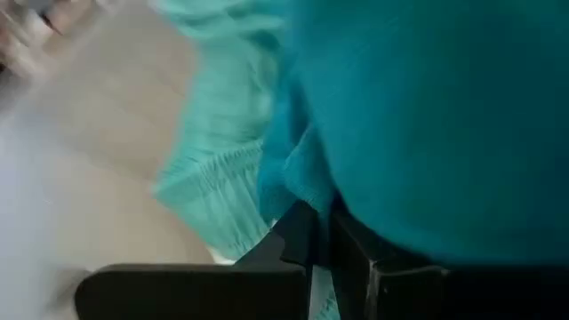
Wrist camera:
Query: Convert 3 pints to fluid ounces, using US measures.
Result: Three US pints equal 48 US fluid ounces.
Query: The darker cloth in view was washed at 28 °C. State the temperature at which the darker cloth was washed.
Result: 28 °C
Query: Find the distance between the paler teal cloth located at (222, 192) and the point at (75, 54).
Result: 5.1 inches
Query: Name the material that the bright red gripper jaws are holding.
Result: Fabric, but the jaws are black
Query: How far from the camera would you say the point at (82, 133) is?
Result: 7.7 inches
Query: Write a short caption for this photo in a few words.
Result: Gripper holding teal fabric
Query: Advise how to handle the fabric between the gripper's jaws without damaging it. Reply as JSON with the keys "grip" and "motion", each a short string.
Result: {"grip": "gentle but firm pinch", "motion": "lift slowly and avoid tugging"}
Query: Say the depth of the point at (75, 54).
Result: 6.9 inches
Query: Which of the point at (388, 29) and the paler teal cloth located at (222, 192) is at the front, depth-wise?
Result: The point at (388, 29)
